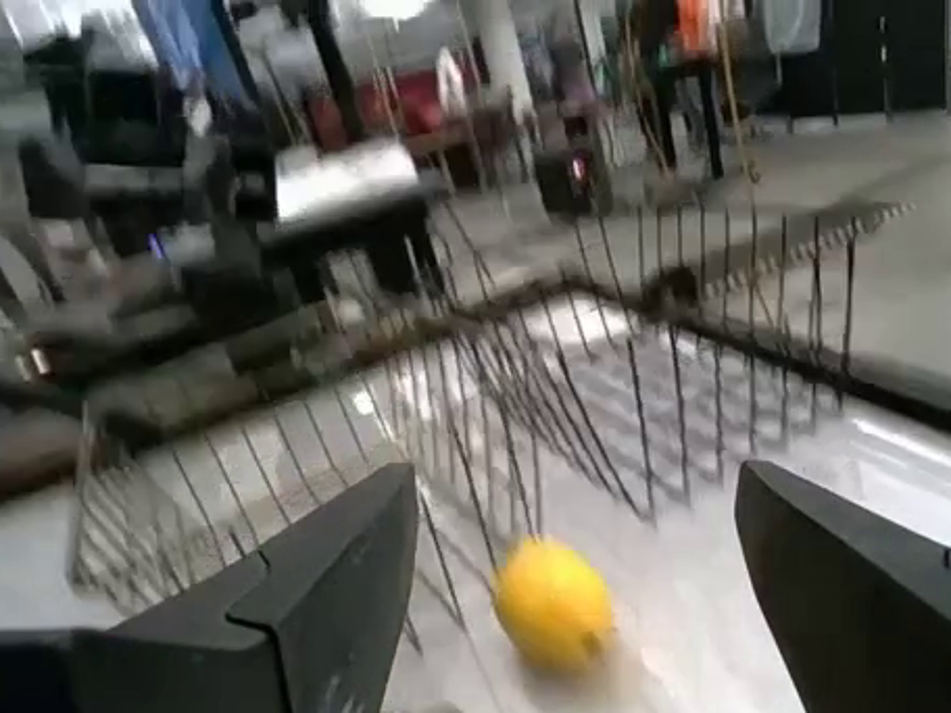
how far forward along the approach axis is the yellow lemon relative to the finger tips
Give it in centimetres. Just the number. -> 15.6
